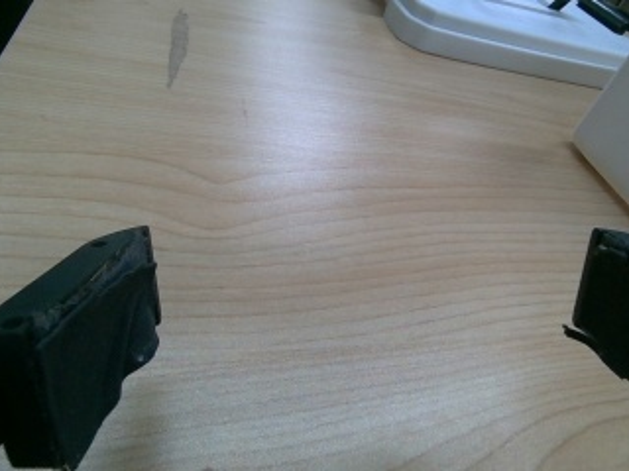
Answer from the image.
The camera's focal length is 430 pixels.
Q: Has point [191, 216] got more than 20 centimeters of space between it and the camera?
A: no
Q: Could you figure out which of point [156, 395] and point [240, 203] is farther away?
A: point [240, 203]
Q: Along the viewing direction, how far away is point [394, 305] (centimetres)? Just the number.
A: 14.3
